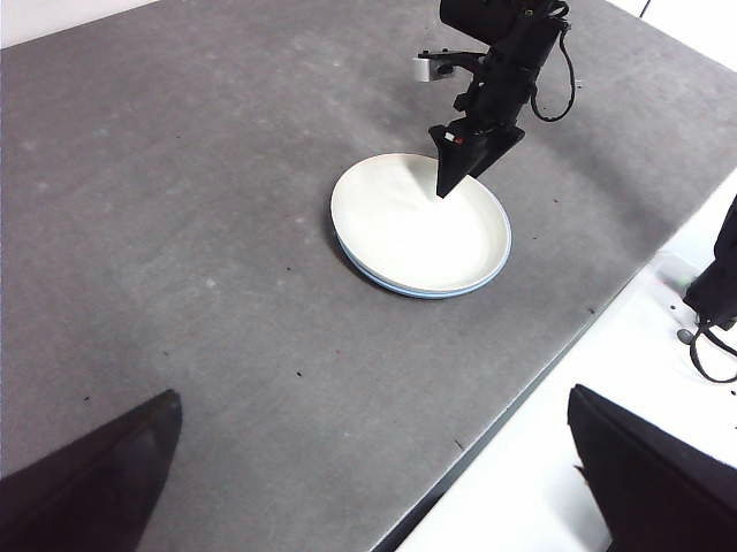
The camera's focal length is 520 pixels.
depth gap the point at (244, 24) vs the point at (113, 132): 16.2 cm
the point at (119, 190) camera distance: 59.0 cm
distance camera to the point at (686, 17): 97.0 cm
distance from camera to the point at (572, 338): 55.1 cm
camera-nearest of the point at (623, 442) and the plates near (392, 224): the point at (623, 442)
the point at (641, 135) distance to camera: 76.0 cm
Euclidean the point at (572, 338)–the plates near (392, 224): 23.1 cm
distance between the point at (623, 442) and the point at (244, 24): 85.6 cm
